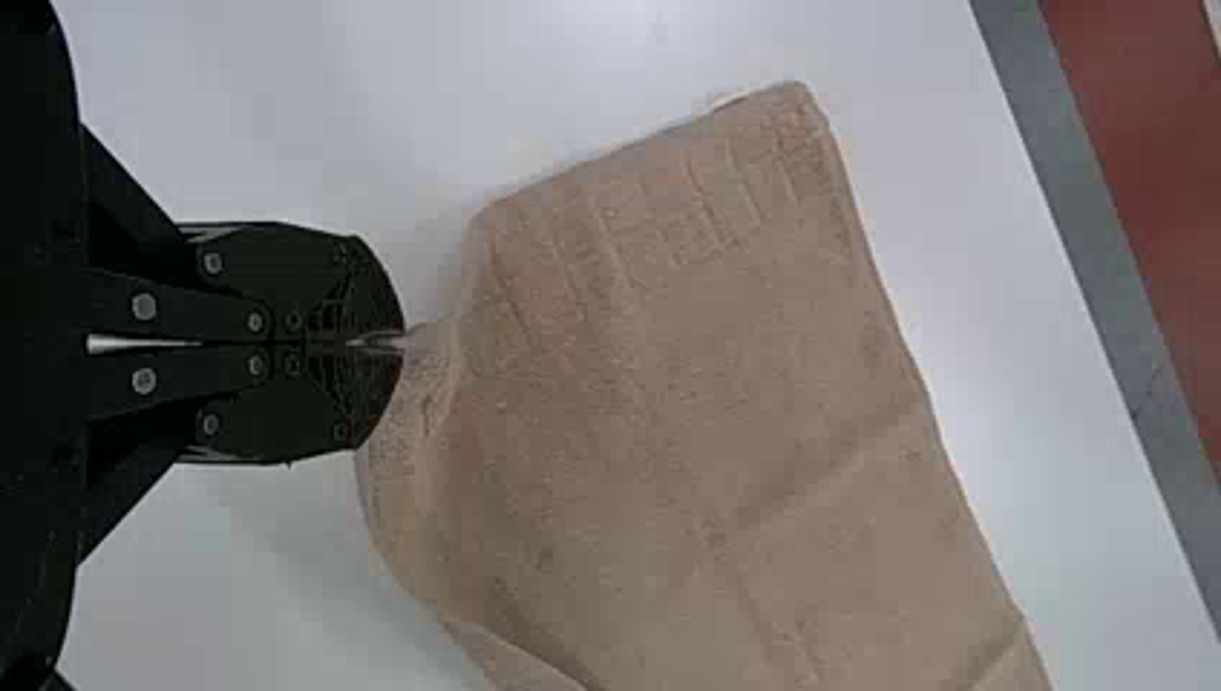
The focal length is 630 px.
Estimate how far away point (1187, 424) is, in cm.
201.5
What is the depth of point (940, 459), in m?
0.418
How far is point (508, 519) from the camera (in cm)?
32.1
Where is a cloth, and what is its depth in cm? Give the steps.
Position in the image: (666, 505)
Endpoints: (407, 585), (919, 383)
Span in pixels = √((919 − 407)² + (585 − 383)²) = 550 px
True span ≈ 33.3 cm
Depth = focal length × true span / span in pixels = 630 × 33.3 / 550 = 38.1 cm
